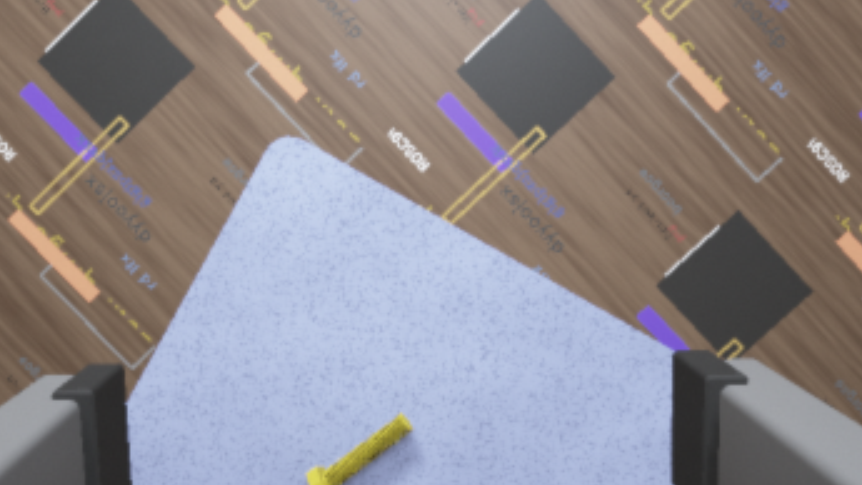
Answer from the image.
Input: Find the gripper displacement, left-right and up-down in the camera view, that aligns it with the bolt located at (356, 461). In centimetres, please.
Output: Left: 2.0 centimeters, down: 12.5 centimeters
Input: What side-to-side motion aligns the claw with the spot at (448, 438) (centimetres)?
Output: Right: 3.1 centimeters
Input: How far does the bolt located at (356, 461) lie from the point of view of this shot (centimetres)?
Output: 39.4 centimeters
